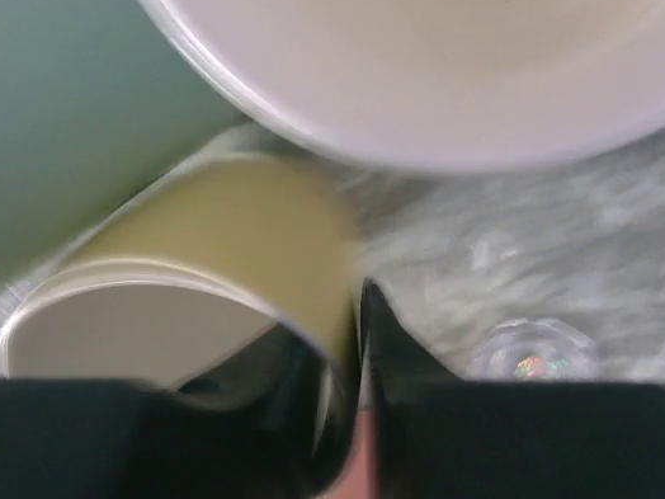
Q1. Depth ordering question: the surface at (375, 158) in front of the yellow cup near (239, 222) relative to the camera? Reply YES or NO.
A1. YES

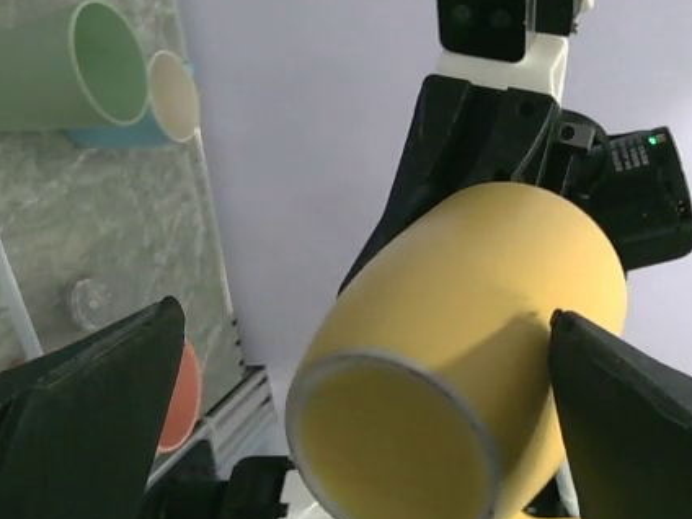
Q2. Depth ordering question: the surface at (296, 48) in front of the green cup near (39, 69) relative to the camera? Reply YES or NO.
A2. NO

